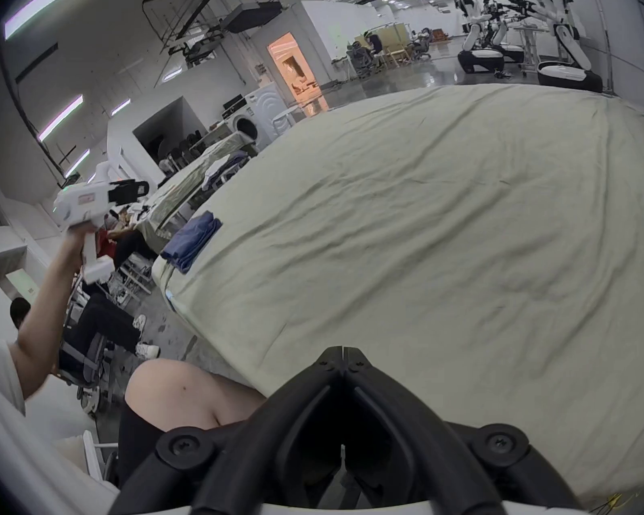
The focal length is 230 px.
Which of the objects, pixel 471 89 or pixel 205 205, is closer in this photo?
pixel 471 89

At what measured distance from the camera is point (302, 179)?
1.845 feet

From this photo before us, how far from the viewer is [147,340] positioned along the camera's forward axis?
1.417 m

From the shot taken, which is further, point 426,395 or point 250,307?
point 250,307

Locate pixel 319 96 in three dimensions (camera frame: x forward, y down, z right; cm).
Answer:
(538.5, -444.2, -14.2)

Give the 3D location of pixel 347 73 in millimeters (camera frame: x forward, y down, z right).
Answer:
(5433, -5537, 654)

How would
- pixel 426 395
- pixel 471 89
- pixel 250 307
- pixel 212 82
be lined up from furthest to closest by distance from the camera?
pixel 212 82, pixel 471 89, pixel 250 307, pixel 426 395

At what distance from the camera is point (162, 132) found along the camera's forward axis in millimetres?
5785

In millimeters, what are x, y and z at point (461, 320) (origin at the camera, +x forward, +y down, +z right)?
(188, 61, 132)

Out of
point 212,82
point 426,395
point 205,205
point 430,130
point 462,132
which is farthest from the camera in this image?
point 212,82

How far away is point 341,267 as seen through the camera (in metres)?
0.307

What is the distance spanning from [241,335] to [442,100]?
2.818 ft

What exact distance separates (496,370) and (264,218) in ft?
1.635

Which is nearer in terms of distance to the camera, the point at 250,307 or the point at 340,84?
the point at 250,307

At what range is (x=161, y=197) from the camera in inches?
57.93

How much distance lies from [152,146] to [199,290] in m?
8.139

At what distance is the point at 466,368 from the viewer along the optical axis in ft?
0.522

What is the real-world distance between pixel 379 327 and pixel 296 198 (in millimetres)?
361

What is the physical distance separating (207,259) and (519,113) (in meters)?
0.874

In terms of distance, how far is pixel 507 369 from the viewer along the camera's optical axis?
0.138m

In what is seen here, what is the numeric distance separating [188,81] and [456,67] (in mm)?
7159

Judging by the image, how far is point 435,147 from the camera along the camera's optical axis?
39.5 cm

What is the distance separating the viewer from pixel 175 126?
18.974 ft
